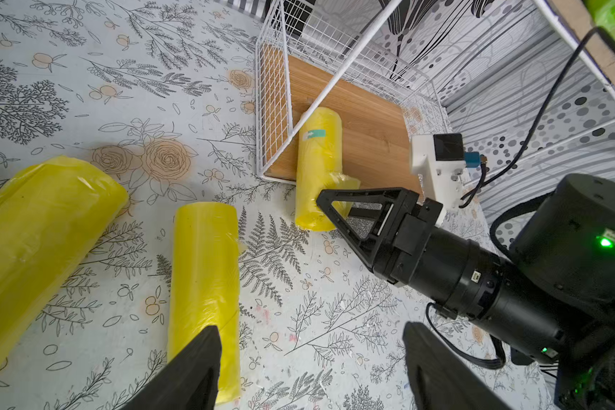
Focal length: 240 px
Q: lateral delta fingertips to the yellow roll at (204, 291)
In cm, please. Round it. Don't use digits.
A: Eight centimetres to the left.
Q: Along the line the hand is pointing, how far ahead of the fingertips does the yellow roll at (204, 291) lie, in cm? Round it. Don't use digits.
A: Seven centimetres.
